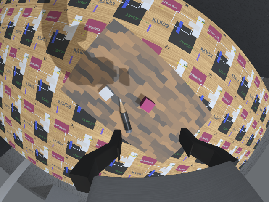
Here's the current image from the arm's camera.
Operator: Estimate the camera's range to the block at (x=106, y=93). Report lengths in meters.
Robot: About 0.274 m.
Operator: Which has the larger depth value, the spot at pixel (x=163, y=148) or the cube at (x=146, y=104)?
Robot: The spot at pixel (x=163, y=148).
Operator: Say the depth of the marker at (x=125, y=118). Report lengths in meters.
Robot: About 0.292 m.
